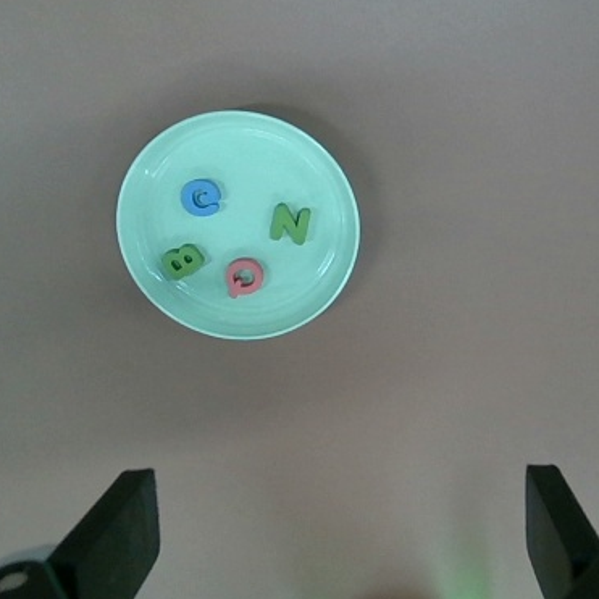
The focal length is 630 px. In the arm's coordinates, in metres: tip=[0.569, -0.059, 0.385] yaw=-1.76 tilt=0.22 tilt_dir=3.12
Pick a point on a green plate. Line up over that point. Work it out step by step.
Green plate: pixel (330, 173)
Going straight down, the gripper lands at: (348, 177)
Gap right in the image ≈ -0.015 m
Gap up in the image ≈ 0.001 m
Image right, in the arm's axes = (cos(yaw), sin(yaw)) = (cos(-1.76), sin(-1.76)) = (-0.188, -0.982)
Image up, in the arm's axes = (-sin(yaw), cos(yaw)) = (0.982, -0.188)
Move = gap right · image right + gap up · image up = -0.015 · (-0.188, -0.982) + 0.001 · (0.982, -0.188) = (0.004, 0.015) m
New position = tip + move = (0.569, -0.059) + (0.004, 0.015) = (0.573, -0.044) m
Distance to move = √(0.004² + 0.015²) = 0.016 m
Lined up before the move (within 0.02 m)? 0.016 < 0.02, so yes
